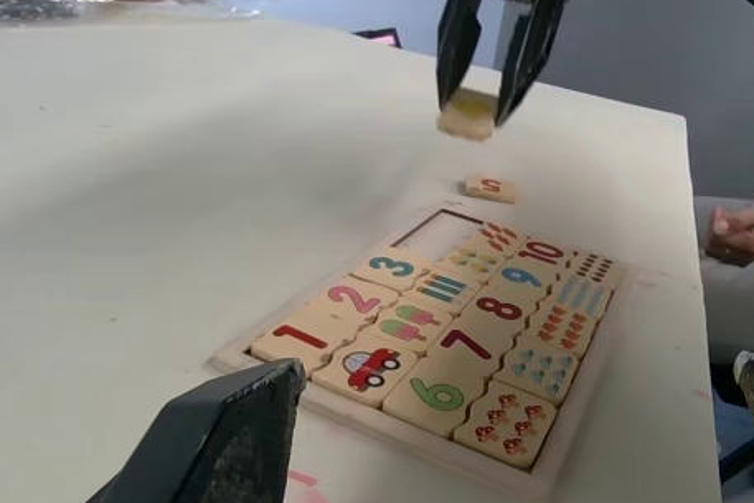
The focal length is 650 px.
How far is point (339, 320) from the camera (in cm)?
26.7
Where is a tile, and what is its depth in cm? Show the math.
Pixel: (507, 426)
Edges: (470, 407), (544, 440)
Size in the image = sqrt((544 - 470)^2 + (440 - 407)^2) = 81 px
True size ≈ 2.9 cm
Depth = focal length * true size / size in the image = 650 * 2.9 / 81 = 23.3 cm
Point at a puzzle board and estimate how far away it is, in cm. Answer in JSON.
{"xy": [459, 342], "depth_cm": 27.0}
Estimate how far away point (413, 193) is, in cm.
41.2
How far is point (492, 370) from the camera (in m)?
0.26
